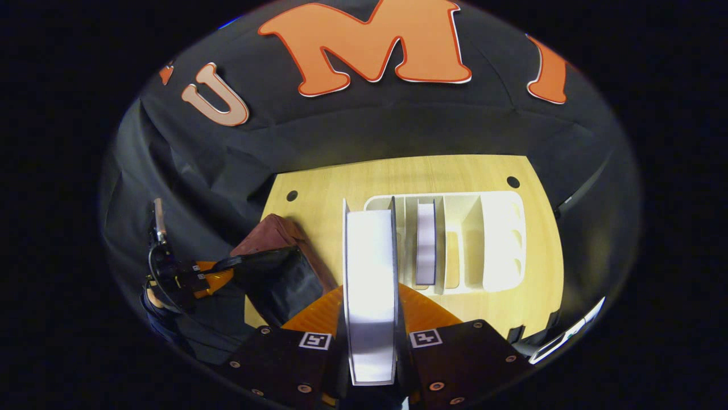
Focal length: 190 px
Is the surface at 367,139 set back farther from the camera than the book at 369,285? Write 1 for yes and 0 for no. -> 1
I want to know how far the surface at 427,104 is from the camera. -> 33.1cm.
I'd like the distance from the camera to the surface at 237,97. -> 27.7cm.
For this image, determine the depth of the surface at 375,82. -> 28.2cm.
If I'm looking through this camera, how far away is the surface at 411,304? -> 10.1cm.
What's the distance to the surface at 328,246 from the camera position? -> 55.3cm.
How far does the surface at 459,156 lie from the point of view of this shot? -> 59.4cm.
